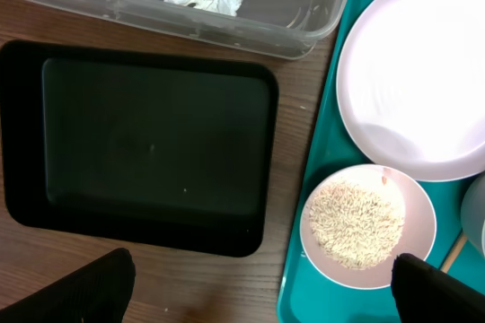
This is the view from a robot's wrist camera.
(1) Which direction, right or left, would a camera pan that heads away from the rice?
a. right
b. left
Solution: b
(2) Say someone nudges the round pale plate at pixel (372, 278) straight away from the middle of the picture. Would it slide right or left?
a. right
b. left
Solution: a
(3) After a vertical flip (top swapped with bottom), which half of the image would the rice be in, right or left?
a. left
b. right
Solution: b
